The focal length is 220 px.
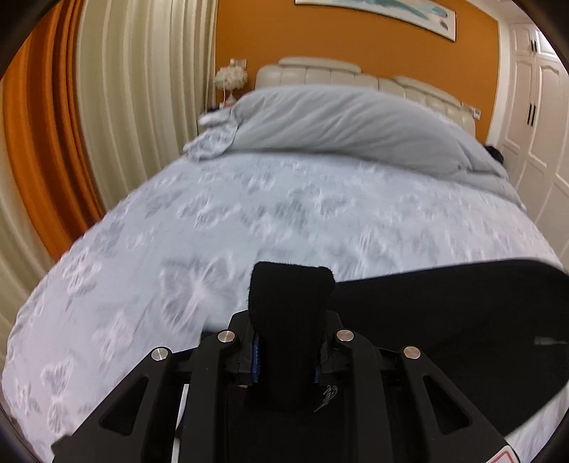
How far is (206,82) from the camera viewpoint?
1546mm

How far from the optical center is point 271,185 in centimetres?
53.1

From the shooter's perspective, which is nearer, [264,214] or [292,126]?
[264,214]

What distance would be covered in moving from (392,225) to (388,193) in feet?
0.521

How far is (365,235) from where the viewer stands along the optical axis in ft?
1.303

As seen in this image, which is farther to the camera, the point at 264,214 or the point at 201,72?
the point at 201,72

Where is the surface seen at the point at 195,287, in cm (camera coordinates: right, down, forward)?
(-12.6, 6.7, 28.4)

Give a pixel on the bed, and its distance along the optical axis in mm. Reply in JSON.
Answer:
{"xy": [249, 214], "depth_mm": 428}

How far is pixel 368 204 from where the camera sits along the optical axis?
0.493 meters

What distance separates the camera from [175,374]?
0.204ft

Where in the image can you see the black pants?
(445, 321)

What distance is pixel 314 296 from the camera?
0.291 feet

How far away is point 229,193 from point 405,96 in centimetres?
154.8

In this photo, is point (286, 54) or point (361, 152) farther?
point (286, 54)

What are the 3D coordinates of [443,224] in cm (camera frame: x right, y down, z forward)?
(40.0, -3.8, 45.3)

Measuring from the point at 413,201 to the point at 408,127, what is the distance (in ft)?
1.011

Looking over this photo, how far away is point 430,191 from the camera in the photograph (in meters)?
0.604

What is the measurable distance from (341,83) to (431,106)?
0.716 meters

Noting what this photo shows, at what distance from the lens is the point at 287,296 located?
90mm
